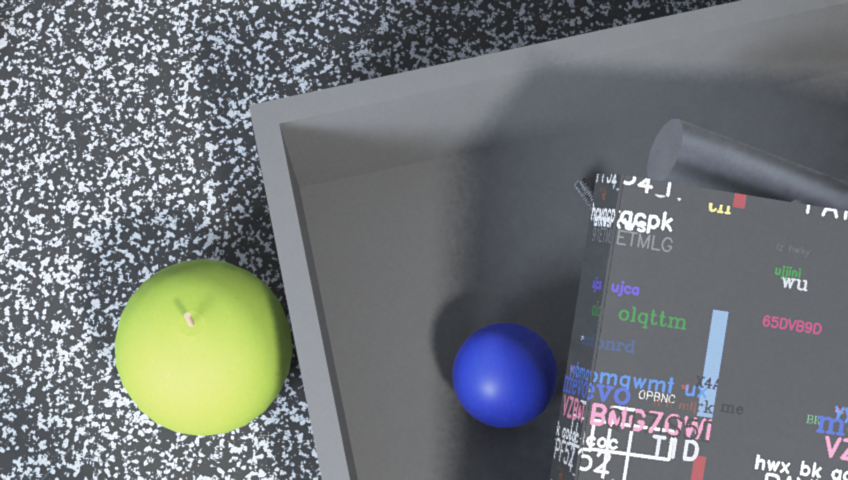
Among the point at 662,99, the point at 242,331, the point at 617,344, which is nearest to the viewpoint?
the point at 617,344

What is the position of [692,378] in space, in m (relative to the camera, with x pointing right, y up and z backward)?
(0.093, -0.048, -0.836)

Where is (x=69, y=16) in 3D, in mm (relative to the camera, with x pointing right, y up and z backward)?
(-152, 96, -1039)

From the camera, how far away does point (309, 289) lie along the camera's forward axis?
913mm

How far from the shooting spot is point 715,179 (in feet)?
3.000

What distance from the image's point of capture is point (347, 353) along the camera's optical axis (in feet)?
3.211

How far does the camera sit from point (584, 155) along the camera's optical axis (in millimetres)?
1000

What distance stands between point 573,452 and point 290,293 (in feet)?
0.455

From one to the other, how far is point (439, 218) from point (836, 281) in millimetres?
205

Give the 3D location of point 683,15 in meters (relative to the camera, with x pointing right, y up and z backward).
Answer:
(0.101, 0.087, -0.940)

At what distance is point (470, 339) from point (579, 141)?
0.109 m

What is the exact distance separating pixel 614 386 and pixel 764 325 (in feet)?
0.190

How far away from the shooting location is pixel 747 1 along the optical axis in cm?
94.0

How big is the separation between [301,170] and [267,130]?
5.4 cm

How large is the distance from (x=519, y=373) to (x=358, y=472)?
82mm

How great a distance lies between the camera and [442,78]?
93.7cm

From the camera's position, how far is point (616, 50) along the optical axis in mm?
937

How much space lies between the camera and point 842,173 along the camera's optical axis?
3.251ft

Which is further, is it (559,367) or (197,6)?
(197,6)

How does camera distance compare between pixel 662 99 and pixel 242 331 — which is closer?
pixel 242 331

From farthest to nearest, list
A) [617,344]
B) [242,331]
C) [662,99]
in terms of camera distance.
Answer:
[662,99] > [242,331] > [617,344]

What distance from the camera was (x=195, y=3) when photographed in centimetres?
103.7
